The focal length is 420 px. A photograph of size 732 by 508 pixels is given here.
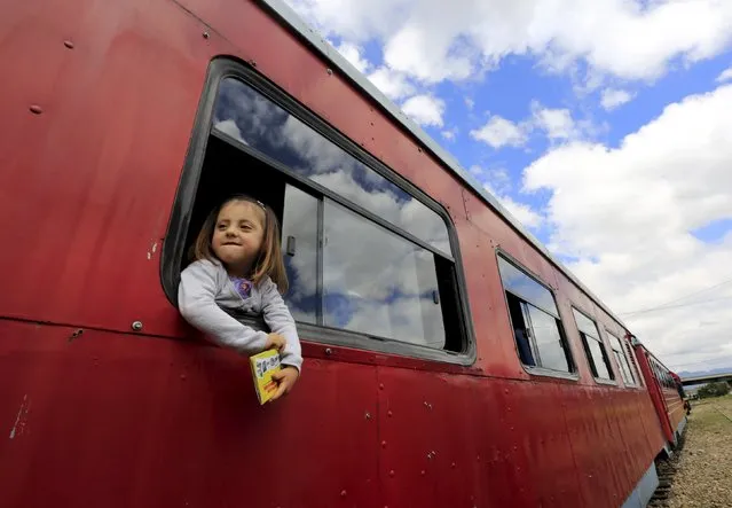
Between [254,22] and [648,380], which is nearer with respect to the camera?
[254,22]

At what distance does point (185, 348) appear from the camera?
104 centimetres

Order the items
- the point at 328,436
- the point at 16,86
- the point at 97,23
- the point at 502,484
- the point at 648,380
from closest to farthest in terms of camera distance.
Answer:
the point at 16,86 → the point at 97,23 → the point at 328,436 → the point at 502,484 → the point at 648,380

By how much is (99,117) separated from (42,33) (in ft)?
0.67

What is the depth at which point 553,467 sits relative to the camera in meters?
2.74

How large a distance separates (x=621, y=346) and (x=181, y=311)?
872 cm

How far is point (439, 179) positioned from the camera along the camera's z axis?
259cm

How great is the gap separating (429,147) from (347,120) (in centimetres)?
79

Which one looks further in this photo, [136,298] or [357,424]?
[357,424]

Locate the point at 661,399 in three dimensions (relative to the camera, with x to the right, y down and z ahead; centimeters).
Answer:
(703, 346, 997)

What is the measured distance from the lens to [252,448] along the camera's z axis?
1117mm

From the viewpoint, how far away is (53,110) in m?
0.94

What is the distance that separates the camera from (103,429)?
33.7 inches

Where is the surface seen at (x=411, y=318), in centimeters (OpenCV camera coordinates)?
(23, 33, 213)

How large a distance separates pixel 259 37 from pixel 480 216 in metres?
1.97

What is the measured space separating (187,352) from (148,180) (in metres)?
0.45

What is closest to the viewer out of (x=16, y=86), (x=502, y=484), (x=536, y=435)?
(x=16, y=86)

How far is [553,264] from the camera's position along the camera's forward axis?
4.68 meters

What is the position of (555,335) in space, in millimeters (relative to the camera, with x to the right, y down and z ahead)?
(1808, 778, 4012)

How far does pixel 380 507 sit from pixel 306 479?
38 centimetres

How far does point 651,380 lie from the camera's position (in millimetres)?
9688

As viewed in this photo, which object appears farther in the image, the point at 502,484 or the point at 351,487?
the point at 502,484

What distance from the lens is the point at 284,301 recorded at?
148 cm
